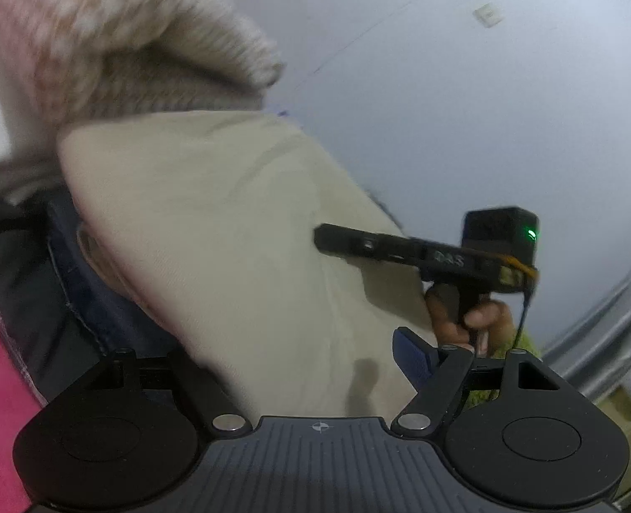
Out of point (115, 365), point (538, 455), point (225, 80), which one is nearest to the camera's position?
point (538, 455)

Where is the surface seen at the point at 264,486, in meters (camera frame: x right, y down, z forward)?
(-0.009, 0.040, 0.044)

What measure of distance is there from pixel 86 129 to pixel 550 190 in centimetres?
123.7

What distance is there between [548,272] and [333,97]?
1024 mm

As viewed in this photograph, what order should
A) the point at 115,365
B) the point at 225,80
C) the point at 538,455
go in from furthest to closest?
the point at 225,80, the point at 115,365, the point at 538,455

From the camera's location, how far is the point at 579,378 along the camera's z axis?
910 millimetres

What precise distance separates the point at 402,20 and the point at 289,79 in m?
0.463

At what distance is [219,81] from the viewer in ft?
0.525

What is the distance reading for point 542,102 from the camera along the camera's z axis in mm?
799

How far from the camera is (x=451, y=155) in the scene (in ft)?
3.087

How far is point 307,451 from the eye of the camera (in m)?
0.054

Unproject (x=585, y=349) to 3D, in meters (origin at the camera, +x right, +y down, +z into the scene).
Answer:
(1.157, 0.398, 0.930)

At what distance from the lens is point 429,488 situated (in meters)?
0.041

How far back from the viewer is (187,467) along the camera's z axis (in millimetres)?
45

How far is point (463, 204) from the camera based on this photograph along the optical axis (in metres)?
0.977

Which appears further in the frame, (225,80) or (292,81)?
(292,81)

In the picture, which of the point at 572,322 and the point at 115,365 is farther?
the point at 572,322

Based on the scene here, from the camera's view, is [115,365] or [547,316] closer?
[115,365]

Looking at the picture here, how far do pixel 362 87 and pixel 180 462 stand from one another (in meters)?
1.095

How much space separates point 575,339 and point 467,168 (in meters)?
0.876

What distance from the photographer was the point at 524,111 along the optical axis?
82.9cm

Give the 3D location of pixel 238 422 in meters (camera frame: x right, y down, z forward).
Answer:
(-0.017, 0.037, 0.062)

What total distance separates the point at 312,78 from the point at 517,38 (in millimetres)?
784
